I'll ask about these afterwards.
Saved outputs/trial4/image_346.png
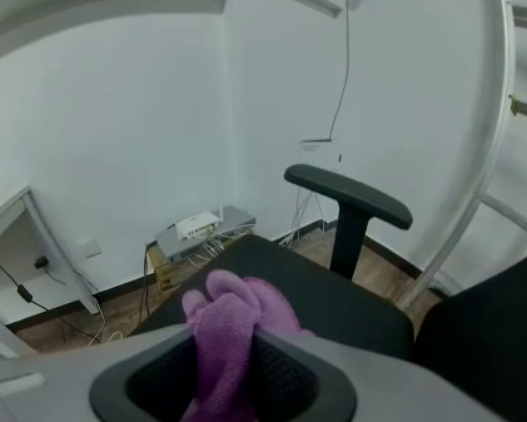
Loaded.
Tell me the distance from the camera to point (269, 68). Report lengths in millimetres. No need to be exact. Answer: approx. 801 millimeters
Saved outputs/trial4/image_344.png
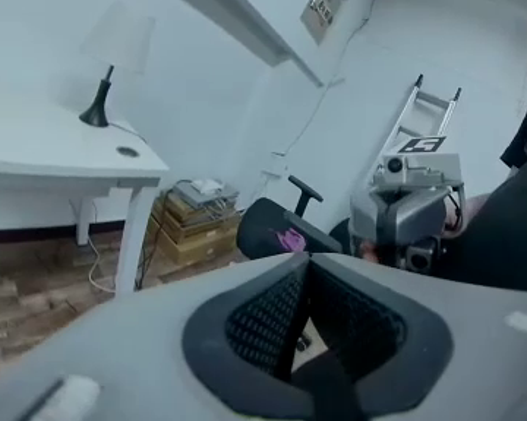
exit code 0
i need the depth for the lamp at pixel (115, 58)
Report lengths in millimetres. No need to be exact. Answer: approx. 461 millimeters
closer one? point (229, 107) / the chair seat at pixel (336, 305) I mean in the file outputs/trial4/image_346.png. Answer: the chair seat at pixel (336, 305)
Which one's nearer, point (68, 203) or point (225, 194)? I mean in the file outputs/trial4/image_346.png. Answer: point (68, 203)
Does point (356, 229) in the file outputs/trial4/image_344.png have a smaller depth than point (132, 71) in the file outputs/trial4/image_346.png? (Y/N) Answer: Y
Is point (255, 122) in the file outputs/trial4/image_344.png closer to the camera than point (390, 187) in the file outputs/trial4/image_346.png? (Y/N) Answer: N
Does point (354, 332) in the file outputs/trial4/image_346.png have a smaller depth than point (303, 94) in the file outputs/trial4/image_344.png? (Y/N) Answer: Y
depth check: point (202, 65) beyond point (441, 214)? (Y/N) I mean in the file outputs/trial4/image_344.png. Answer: Y
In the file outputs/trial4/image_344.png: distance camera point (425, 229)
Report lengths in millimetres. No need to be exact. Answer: approx. 136 millimeters
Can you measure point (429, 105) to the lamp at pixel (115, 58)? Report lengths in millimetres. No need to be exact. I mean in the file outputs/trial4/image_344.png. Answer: approx. 2142 millimeters
